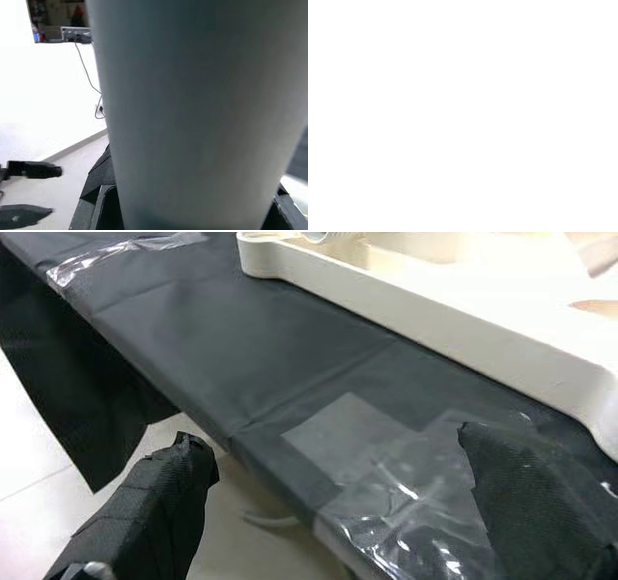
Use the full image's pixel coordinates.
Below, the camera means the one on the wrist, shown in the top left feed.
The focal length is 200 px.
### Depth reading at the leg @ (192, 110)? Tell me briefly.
4.4 centimetres or so.

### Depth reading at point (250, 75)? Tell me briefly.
4.0 centimetres or so.

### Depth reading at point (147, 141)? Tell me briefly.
5.0 centimetres or so.

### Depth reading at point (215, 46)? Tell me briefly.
3.8 centimetres or so.

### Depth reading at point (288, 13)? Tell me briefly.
3.6 centimetres or so.

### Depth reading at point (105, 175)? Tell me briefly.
7.1 centimetres or so.

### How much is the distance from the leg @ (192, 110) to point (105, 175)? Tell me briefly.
About 4.5 centimetres apart.

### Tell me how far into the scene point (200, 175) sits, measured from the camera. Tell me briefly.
Estimated at 5.0 centimetres.

